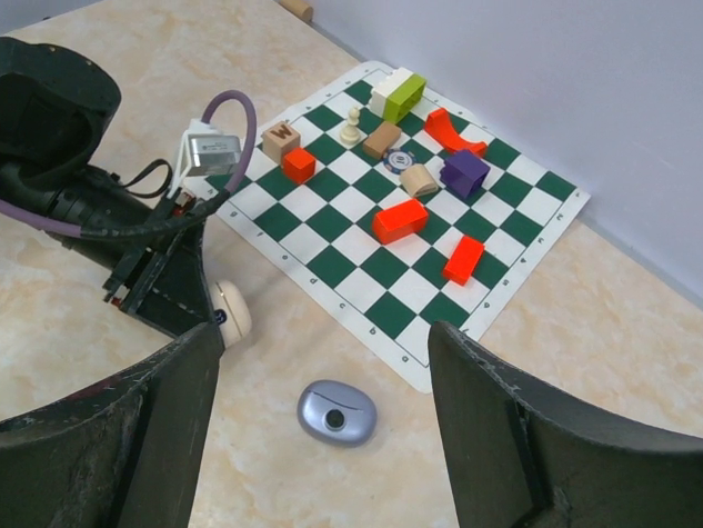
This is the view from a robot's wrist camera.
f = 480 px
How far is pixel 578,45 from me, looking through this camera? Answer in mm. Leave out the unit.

481

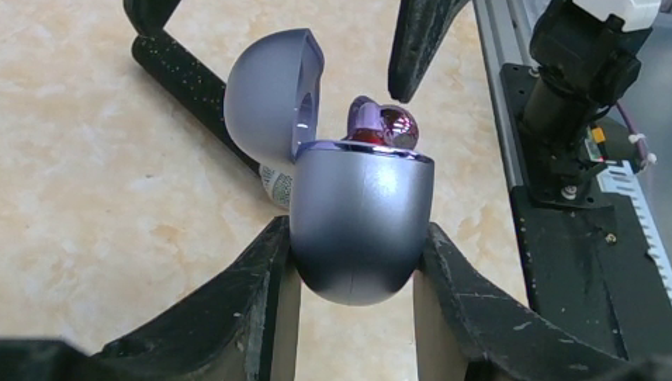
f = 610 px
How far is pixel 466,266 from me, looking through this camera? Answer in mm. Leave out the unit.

110

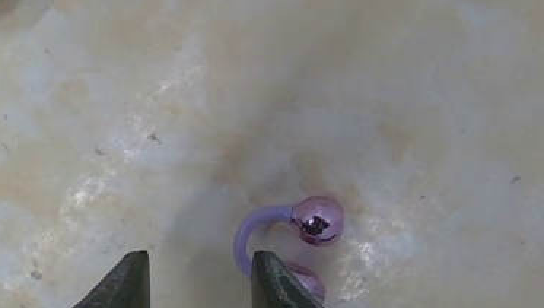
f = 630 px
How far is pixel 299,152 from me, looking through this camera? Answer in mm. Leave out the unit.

164

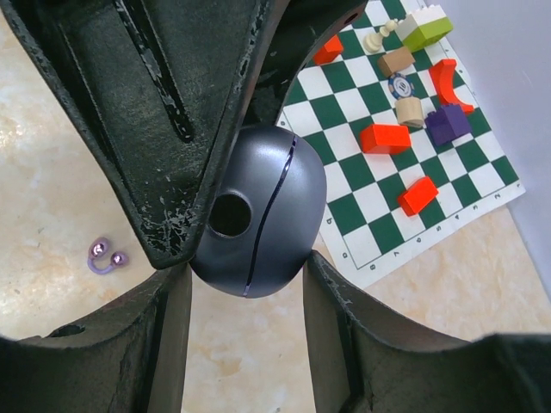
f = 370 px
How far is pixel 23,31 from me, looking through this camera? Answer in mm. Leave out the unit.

78

